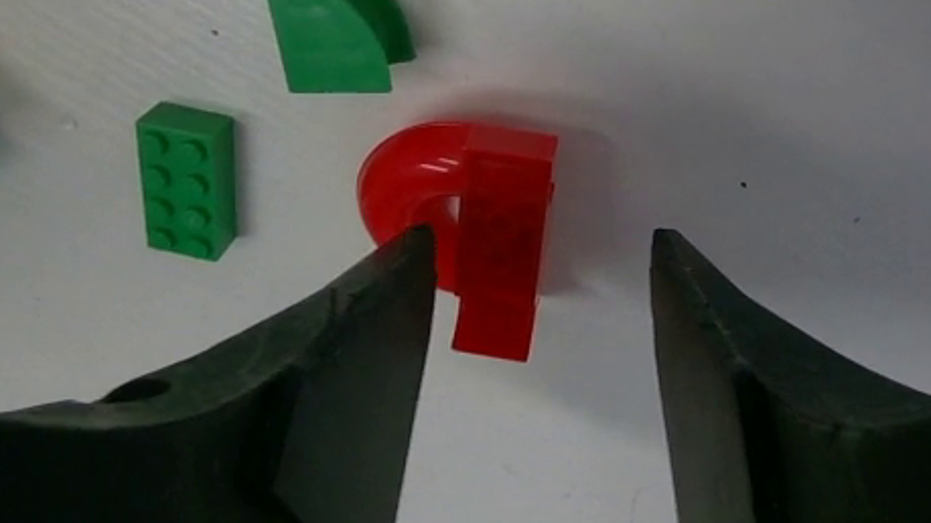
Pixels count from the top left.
Input: In image pixels, stepping by dx = x of the small green curved lego at (337, 21) minus x of the green brick at (183, 142) moves you which way, left or right?
Output: right
Input: Measuring horizontal pixel position from the image's left edge, is the small green curved lego at (337, 21) farther from that edge than the green brick at (183, 142)?
Output: yes
Input: If the photo were rotated 90 degrees clockwise, which would be further right: the small green curved lego at (337, 21) or the green brick at (183, 142)?
Output: the small green curved lego
Input: If you spun the picture half a turn, which of the small green curved lego at (337, 21) or the green brick at (183, 142) would sit lower in the frame?
Output: the small green curved lego
